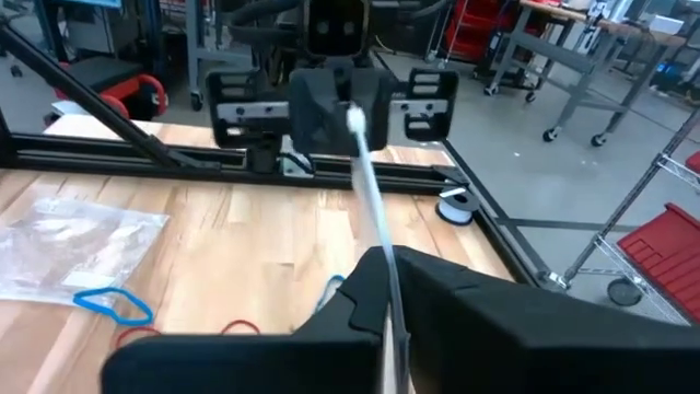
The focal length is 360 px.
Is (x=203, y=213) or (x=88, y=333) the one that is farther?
(x=203, y=213)

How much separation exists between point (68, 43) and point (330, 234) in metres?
2.57

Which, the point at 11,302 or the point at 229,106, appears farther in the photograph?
the point at 11,302

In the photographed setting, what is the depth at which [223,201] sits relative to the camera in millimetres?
529

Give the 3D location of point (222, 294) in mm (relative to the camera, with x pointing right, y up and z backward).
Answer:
(-145, -107, -398)

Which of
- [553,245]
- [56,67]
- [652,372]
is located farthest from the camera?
[553,245]

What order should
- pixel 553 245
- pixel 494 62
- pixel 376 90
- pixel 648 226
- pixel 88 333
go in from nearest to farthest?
pixel 376 90 → pixel 88 333 → pixel 648 226 → pixel 553 245 → pixel 494 62

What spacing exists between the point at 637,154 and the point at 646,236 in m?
2.86

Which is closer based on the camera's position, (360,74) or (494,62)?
(360,74)

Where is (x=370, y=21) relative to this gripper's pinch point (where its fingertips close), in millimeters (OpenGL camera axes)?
(3, 147, -144)

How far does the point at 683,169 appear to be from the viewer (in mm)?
1038

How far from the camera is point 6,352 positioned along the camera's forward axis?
30.7 cm

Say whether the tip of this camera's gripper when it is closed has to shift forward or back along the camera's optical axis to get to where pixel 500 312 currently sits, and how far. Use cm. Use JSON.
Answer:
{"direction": "back", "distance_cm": 5.5}

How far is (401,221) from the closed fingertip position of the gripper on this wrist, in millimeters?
471

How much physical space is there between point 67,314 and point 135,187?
21.8 centimetres

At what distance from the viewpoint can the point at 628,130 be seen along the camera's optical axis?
391.0 centimetres

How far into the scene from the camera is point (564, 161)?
114.43 inches

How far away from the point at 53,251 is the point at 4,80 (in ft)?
8.83

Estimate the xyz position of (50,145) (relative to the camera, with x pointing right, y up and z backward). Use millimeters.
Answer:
(-457, 83, -532)

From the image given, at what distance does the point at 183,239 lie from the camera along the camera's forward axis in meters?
0.45

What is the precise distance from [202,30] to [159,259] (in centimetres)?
228.0

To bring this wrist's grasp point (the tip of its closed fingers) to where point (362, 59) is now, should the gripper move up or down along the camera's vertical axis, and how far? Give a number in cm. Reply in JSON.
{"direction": "up", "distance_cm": 12.5}

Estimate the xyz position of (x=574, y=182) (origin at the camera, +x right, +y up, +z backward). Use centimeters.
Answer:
(166.8, 13.1, -262.6)

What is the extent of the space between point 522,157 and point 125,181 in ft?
9.47

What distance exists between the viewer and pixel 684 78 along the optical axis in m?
4.34

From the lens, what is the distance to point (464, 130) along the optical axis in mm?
3033

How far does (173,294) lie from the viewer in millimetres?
385
